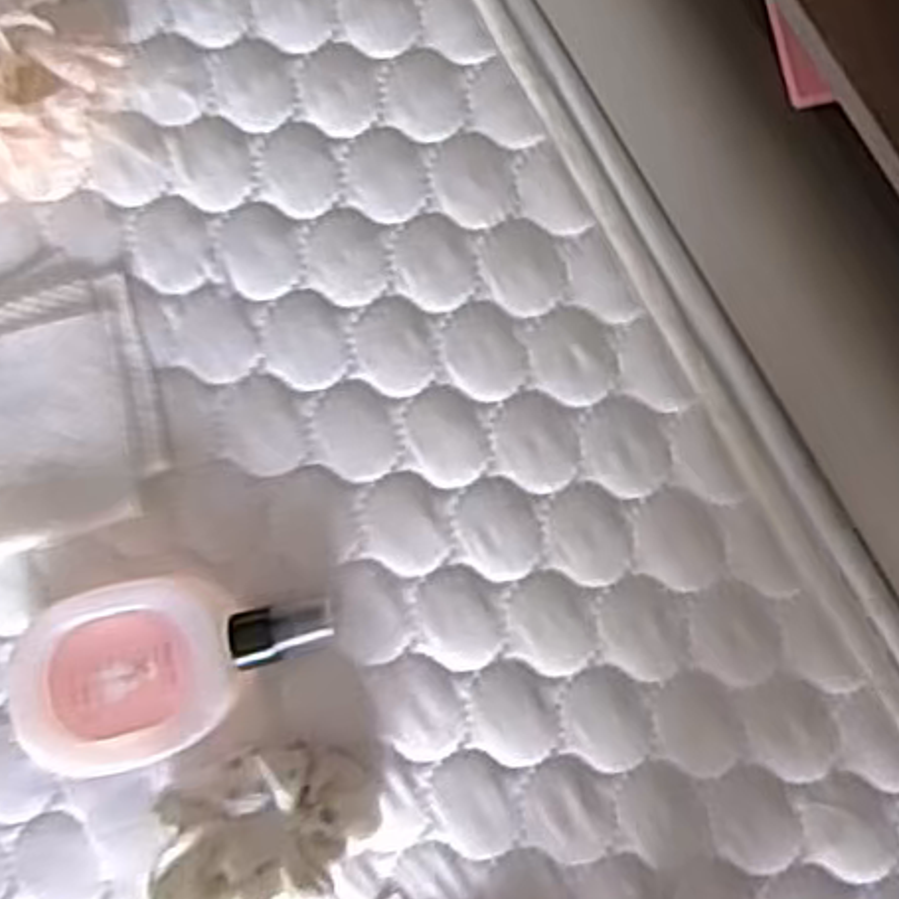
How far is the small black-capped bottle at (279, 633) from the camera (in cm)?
52.3
